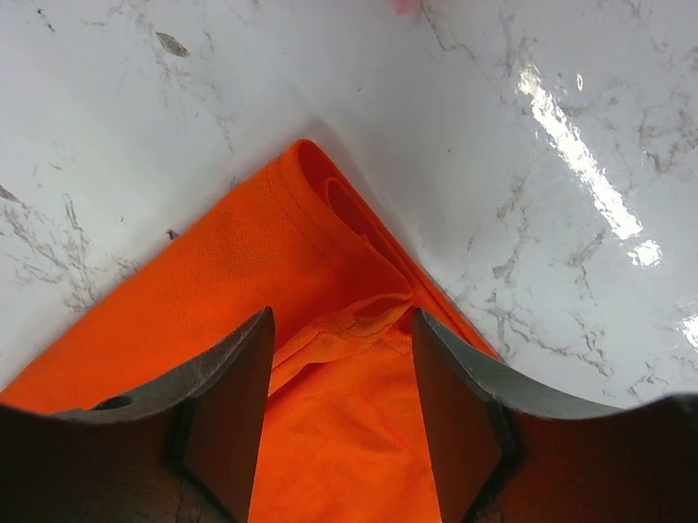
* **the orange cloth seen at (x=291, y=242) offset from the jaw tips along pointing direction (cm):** 3
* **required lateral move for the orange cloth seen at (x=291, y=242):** left
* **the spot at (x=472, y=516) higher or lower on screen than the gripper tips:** lower
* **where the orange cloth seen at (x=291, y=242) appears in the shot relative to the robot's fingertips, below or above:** above
